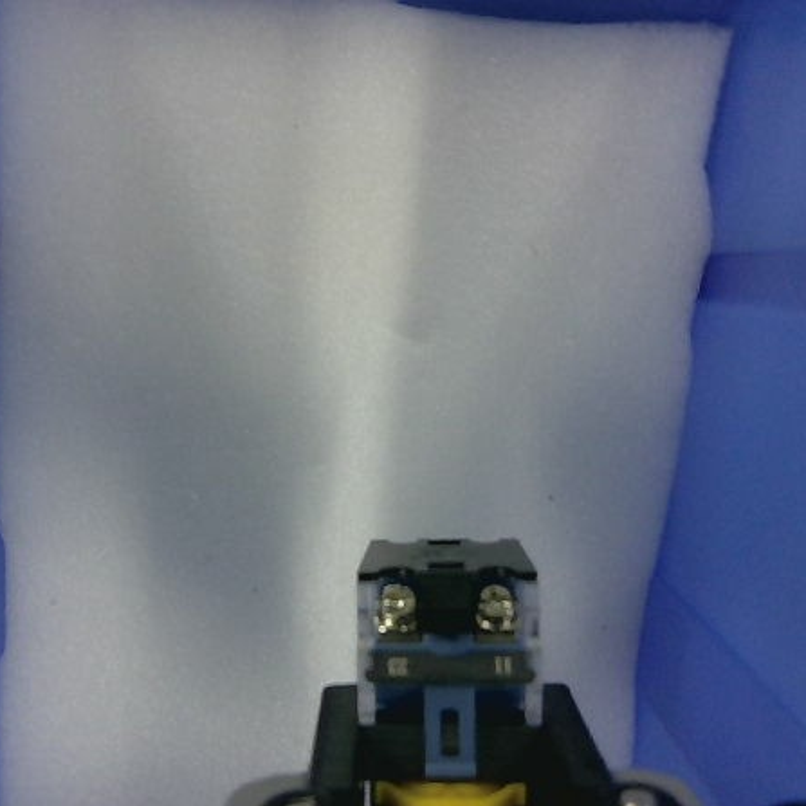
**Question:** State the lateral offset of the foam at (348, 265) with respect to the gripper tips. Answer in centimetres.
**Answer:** 2.1 centimetres to the left

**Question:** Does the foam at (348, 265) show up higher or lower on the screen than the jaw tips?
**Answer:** higher

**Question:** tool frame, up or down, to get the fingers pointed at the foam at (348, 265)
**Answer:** up

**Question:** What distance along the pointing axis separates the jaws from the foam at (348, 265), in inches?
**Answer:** 2.9 inches

